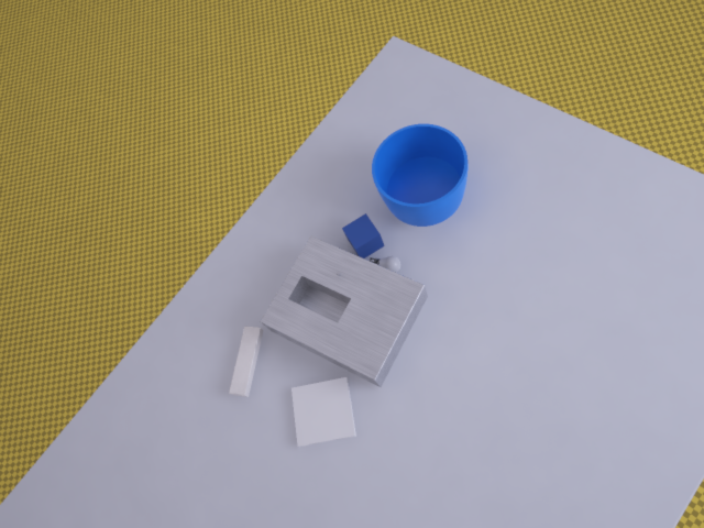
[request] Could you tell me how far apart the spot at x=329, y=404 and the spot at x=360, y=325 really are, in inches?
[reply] 3.5
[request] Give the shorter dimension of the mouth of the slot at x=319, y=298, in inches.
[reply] 1.2
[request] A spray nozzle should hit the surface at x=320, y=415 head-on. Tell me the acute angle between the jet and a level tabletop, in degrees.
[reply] 90
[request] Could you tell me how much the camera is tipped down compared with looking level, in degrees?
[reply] 64
